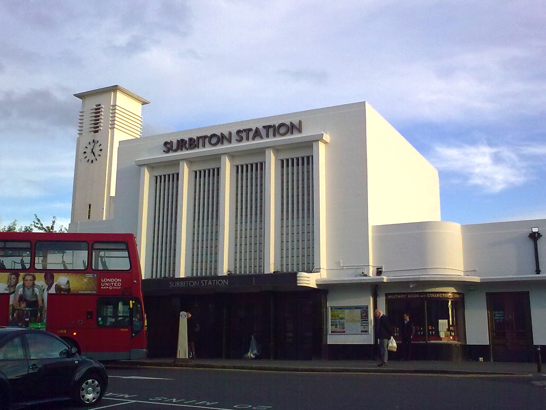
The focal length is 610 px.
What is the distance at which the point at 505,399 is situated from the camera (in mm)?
11750

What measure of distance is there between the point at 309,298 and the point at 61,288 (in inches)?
389

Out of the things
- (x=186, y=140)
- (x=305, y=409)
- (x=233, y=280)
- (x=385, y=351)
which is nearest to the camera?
(x=305, y=409)

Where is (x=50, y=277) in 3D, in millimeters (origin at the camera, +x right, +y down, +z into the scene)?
(-6809, 2200, 18516)

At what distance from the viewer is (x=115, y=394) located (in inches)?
493

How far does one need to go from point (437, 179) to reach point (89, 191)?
20316 mm

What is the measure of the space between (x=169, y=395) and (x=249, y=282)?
11.0 meters

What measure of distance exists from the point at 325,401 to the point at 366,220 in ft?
43.2

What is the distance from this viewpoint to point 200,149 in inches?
1081

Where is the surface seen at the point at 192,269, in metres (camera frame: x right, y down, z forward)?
(-3.57, 2.88, 26.97)

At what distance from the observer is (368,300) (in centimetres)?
2345

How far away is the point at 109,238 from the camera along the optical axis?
1909 cm

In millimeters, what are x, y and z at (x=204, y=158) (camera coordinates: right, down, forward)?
(-3097, -2092, 27438)

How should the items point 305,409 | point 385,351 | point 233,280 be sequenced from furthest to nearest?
point 233,280, point 385,351, point 305,409

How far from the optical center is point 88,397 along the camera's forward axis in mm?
10641

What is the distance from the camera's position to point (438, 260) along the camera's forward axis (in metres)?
22.8

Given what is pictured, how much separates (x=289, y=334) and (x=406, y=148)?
35.8ft

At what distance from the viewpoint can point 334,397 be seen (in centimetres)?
1202

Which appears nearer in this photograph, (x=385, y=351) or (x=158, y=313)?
(x=385, y=351)

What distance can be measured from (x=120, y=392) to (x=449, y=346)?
536 inches

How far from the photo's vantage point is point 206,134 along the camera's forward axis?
27672 mm

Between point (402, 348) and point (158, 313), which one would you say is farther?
point (158, 313)

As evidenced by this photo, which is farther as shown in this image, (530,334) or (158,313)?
(158,313)
